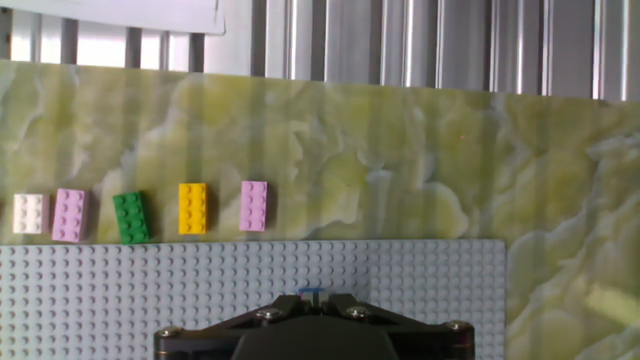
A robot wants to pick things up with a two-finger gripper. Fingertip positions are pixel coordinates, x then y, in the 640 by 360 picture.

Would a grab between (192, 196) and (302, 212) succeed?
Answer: No

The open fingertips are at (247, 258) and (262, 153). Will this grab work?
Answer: Yes

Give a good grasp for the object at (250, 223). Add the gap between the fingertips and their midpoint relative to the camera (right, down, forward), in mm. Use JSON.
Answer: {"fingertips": [[224, 204], [283, 206]], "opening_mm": 38, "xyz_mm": [-45, 19, 294]}

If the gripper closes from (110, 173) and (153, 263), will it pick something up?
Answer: Yes

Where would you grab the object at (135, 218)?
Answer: [[102, 225], [165, 210]]

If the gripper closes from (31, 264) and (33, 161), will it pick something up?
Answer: Yes

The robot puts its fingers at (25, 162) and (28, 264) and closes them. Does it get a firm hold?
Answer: Yes

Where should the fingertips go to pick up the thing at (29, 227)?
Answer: [[23, 249], [42, 178]]

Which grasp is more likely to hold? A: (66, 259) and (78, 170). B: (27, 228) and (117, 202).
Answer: A

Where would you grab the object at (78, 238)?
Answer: [[67, 173], [81, 257]]

